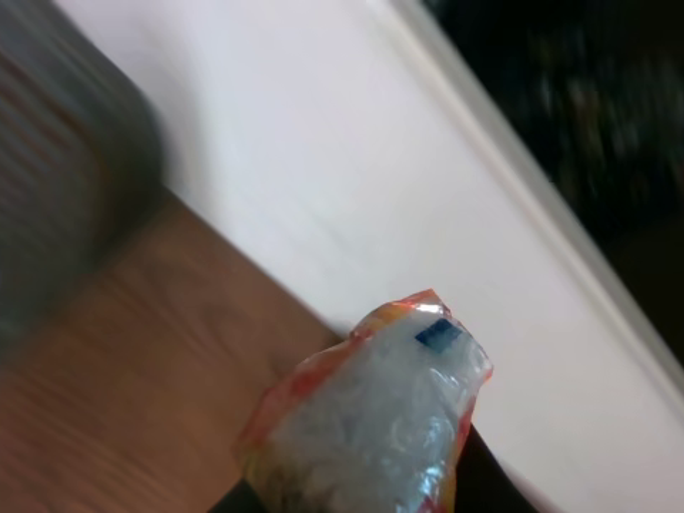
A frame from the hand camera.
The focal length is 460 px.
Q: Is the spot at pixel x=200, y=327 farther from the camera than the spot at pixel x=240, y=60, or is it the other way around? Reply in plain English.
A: Probably the spot at pixel x=200, y=327.
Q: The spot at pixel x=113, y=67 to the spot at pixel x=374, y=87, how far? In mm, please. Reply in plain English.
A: Roughly 281 millimeters in a straight line.
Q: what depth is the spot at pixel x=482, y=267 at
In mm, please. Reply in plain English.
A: I'd say 518 millimeters.
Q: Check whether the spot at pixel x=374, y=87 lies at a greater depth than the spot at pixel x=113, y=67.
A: Nope
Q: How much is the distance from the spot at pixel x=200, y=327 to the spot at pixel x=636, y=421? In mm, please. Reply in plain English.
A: I'd say 612 millimeters.
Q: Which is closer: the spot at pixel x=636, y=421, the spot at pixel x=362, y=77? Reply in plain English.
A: The spot at pixel x=362, y=77 is nearer the lens.
